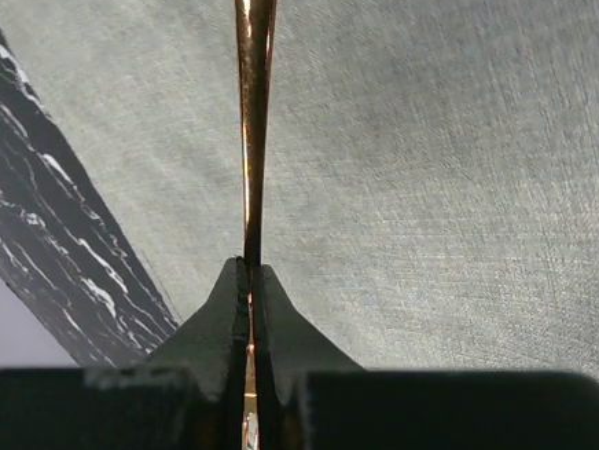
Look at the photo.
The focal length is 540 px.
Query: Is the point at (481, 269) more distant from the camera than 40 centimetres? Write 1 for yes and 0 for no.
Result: 0
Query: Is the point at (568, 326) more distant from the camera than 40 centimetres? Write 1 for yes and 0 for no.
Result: 0
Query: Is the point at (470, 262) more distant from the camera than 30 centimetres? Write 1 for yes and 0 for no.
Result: 0
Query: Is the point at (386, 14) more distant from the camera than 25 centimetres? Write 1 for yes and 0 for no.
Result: 0
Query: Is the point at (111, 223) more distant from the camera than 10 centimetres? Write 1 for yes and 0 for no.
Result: 1
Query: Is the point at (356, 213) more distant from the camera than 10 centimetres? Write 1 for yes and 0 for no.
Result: 1
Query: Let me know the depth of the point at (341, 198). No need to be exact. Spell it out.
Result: Twenty centimetres
